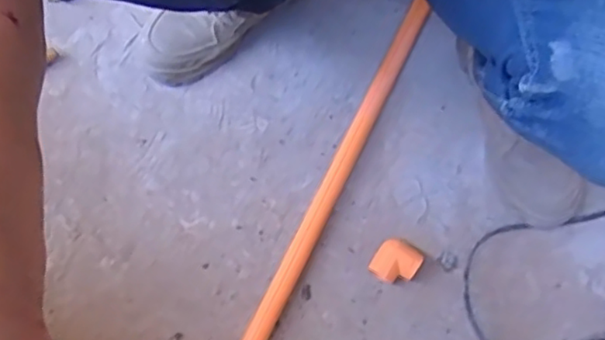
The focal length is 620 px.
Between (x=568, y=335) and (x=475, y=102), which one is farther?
(x=475, y=102)

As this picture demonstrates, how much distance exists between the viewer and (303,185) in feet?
2.560

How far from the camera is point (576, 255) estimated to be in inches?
29.90

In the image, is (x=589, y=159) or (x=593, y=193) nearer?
(x=589, y=159)

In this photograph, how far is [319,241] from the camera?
0.754 metres

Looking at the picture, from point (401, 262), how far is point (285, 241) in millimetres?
144

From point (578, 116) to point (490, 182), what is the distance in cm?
43.5

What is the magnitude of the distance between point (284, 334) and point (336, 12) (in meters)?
0.427

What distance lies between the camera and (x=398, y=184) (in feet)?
2.566

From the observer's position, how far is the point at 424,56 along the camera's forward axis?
82.3 cm

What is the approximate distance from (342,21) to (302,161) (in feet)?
0.669

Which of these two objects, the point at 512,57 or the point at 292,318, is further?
the point at 292,318

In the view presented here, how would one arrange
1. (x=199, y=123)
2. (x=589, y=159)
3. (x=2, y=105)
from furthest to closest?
(x=199, y=123), (x=589, y=159), (x=2, y=105)

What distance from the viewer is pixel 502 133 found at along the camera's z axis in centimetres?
73.1

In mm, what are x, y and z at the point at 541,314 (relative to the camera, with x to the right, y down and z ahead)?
(281, 170, 732)

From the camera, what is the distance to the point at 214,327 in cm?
73.7

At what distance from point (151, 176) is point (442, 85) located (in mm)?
394

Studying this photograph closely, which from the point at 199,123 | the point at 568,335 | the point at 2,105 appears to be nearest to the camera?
the point at 2,105

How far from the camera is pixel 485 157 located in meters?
0.791

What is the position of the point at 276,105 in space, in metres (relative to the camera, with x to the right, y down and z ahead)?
(-0.034, -0.084, 0.813)

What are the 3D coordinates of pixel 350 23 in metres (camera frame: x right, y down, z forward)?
(0.064, -0.198, 0.843)

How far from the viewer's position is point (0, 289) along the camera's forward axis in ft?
0.590

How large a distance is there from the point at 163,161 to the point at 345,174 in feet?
0.767
